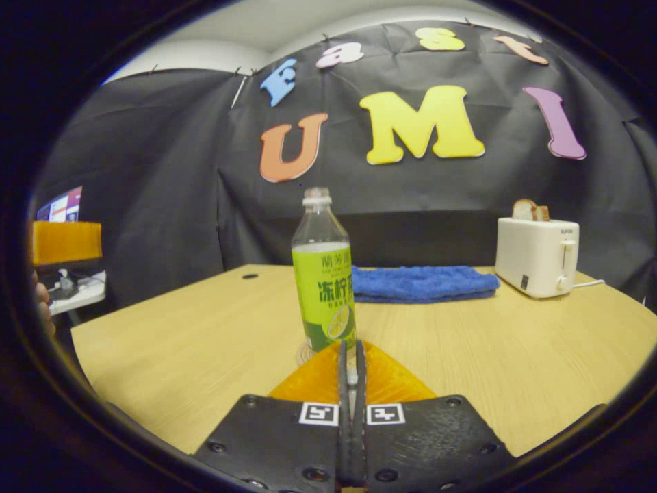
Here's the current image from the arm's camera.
Between the toaster seen at [536, 257] and the blue towel seen at [424, 283], what's closest to the camera? Answer: toaster
Quick one: depth of point [455, 389], in cm? Just the number. Answer: 14.0
Tell me how far into the scene the counter seen at [495, 357] sits, measured from the camera. (in cm) Just the number. Answer: 16.8
Can you see whether point [349, 150] or point [273, 97] is farther from the camera? Answer: point [273, 97]
I need to know: is point [354, 174] nearer the camera than point [315, 345] is? Answer: Nope
I'm wondering how far the toaster seen at [536, 257] is from the blue towel seen at [424, 283]. (in cm) Just the number. Answer: 24.2
Is point [473, 138] less than 26 cm from the camera? Answer: Nope
